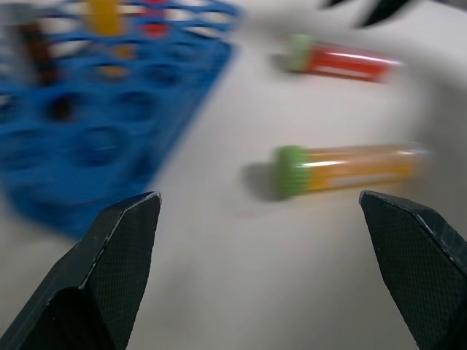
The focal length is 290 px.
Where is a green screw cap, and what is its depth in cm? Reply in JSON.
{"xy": [292, 174], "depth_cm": 18.3}
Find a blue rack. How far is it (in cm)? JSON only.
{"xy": [66, 170], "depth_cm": 14.0}
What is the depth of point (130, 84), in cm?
18.6
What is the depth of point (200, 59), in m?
0.21
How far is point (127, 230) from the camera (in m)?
0.07
